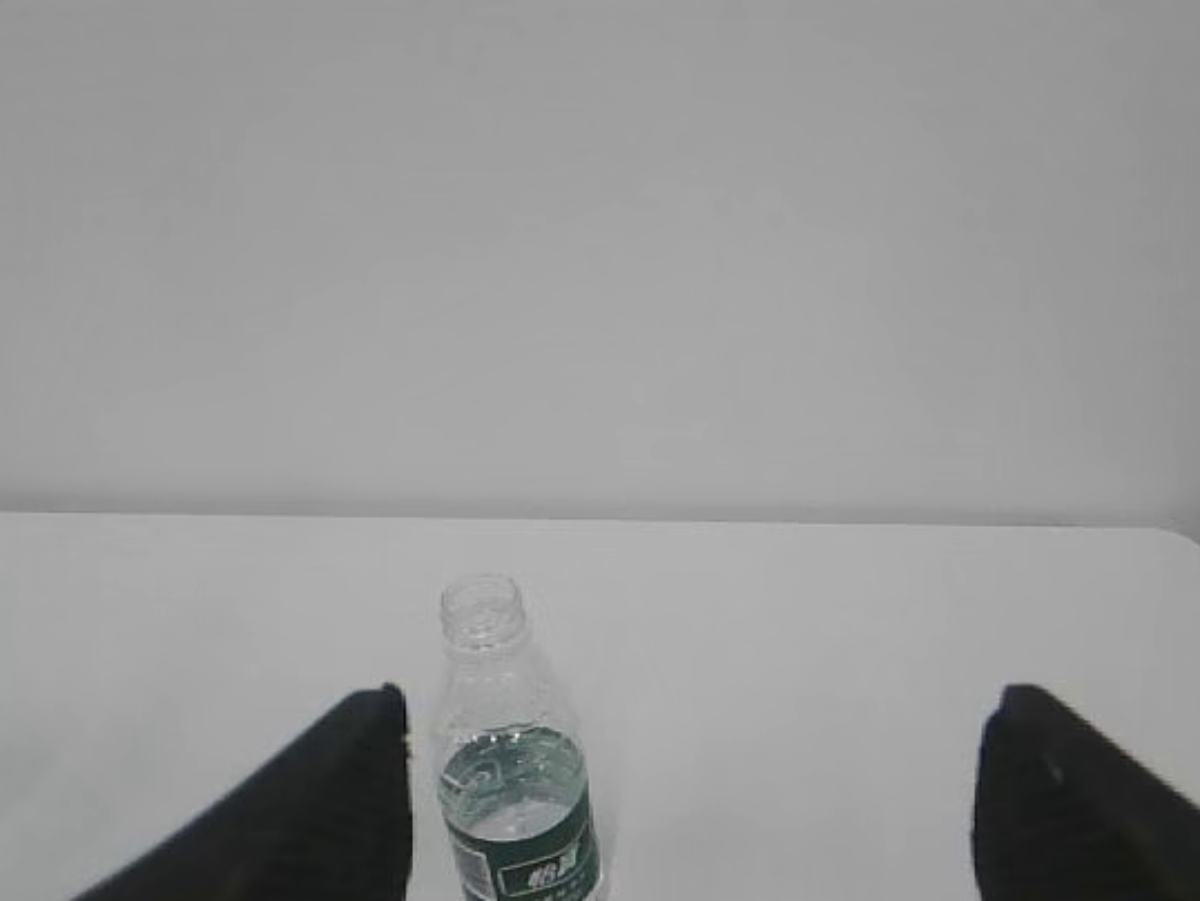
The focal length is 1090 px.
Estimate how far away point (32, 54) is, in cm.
58.7
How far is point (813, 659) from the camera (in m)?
0.613
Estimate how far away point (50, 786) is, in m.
0.549
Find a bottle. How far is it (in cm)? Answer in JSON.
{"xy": [509, 768], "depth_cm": 41.0}
